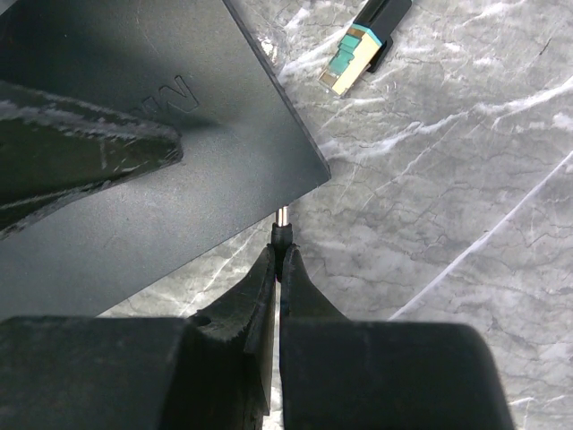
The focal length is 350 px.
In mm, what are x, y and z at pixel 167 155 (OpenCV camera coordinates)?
(-30, -14, 85)

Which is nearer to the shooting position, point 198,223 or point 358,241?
point 198,223

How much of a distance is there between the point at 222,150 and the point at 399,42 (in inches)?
2.95

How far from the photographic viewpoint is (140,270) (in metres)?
0.140

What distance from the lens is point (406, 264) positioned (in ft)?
0.507

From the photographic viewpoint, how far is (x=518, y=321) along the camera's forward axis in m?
0.160

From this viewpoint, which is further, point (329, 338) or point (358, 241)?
point (358, 241)

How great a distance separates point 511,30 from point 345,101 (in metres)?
0.063

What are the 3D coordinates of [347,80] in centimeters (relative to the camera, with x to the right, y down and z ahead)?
(1.9, -4.6, 12.1)

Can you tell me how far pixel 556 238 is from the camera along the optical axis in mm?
147

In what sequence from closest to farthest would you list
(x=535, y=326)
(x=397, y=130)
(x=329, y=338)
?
1. (x=329, y=338)
2. (x=397, y=130)
3. (x=535, y=326)

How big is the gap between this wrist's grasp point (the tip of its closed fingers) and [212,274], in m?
0.036

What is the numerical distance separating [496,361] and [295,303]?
13.5 cm

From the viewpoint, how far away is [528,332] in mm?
162

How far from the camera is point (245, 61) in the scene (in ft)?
0.367

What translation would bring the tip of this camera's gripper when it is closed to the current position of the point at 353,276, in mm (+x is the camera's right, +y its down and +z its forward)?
(32, 10, 9)

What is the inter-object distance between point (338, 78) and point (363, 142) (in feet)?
0.095

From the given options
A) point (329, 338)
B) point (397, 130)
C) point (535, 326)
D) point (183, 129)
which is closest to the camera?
point (329, 338)

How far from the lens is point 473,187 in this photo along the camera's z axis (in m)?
0.142

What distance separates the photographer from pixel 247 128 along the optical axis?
0.118 meters

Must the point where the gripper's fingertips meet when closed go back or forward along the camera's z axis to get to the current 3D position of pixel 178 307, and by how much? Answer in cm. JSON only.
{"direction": "forward", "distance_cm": 1.9}

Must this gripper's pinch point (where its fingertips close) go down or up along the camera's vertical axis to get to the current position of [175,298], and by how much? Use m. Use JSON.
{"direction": "down", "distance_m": 0.022}

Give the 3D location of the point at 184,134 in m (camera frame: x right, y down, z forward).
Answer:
(-0.036, -0.026, 0.117)

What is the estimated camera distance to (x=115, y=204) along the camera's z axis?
5.01 inches

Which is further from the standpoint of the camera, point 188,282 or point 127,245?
point 188,282

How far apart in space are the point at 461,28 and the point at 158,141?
0.113m

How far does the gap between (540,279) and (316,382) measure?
163mm
